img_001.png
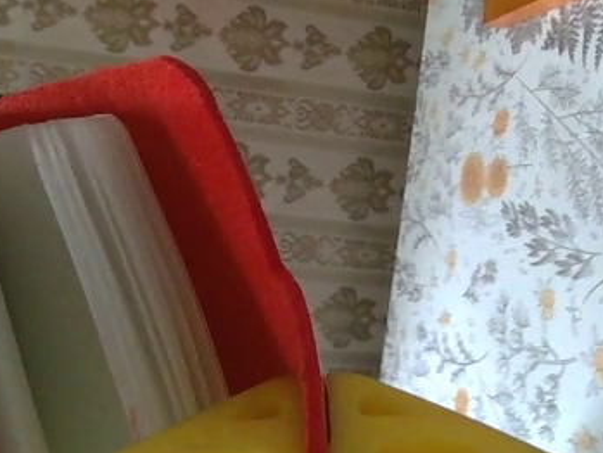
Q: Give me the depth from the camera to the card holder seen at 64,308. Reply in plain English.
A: Looks like 3.4 inches.
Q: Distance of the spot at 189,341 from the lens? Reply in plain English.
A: Approximately 3.7 inches.
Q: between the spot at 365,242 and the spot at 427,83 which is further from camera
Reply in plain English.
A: The spot at 365,242 is the more distant one.
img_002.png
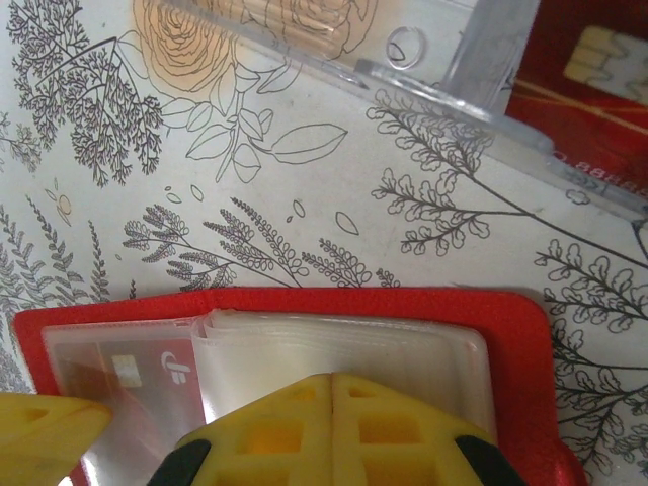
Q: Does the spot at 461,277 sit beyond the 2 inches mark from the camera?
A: Yes
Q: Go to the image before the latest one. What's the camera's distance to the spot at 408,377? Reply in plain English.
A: Roughly 23.8 inches from the viewpoint.
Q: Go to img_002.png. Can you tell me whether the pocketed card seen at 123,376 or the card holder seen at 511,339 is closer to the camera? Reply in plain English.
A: The card holder sits closer.
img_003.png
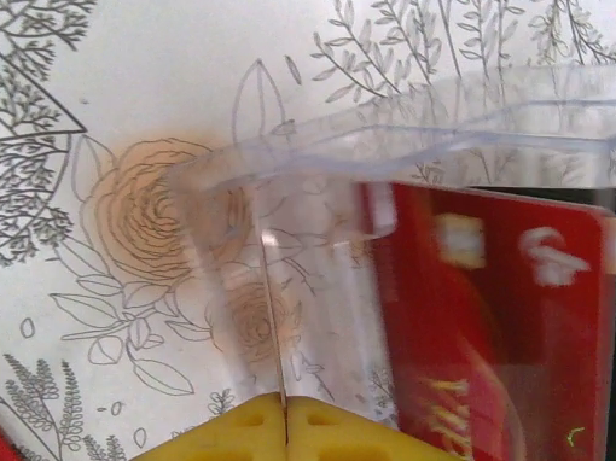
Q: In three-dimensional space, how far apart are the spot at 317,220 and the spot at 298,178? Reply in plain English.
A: About 0.5 inches apart.
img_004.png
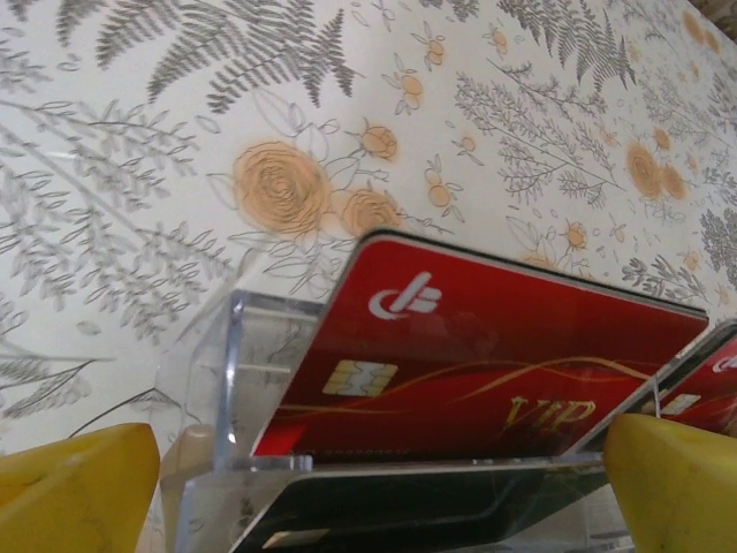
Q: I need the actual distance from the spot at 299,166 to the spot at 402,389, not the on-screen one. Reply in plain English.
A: Looks like 5.1 inches.
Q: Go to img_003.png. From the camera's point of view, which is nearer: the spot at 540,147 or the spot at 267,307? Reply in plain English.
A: The spot at 267,307, by the look of it.
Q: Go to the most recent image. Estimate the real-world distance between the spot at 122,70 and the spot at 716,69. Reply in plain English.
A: roughly 22.8 inches
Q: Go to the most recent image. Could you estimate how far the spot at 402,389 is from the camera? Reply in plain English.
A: 3.0 inches or so.
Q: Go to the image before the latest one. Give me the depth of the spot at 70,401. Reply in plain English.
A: 4.9 inches or so.
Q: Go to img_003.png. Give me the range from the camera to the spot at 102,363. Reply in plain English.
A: Roughly 4.9 inches from the viewpoint.
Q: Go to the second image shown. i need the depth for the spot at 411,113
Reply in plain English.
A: The depth is 3.1 inches.
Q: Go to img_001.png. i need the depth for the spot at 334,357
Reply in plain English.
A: The spot at 334,357 sits about 29.3 inches away.
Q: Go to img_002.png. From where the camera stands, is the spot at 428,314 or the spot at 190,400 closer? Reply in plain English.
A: The closer one is the spot at 428,314.
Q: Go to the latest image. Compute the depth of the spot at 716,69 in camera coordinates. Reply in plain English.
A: Somewhere near 18.8 inches.
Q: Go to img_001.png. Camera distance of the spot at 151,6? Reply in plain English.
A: About 25.9 inches.
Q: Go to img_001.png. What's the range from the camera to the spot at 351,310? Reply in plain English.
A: It's about 29.2 inches away.
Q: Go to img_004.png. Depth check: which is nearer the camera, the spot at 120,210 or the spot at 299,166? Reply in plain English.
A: Going with the spot at 120,210.
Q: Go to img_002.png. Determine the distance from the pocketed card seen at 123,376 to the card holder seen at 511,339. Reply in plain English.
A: 4.6 inches
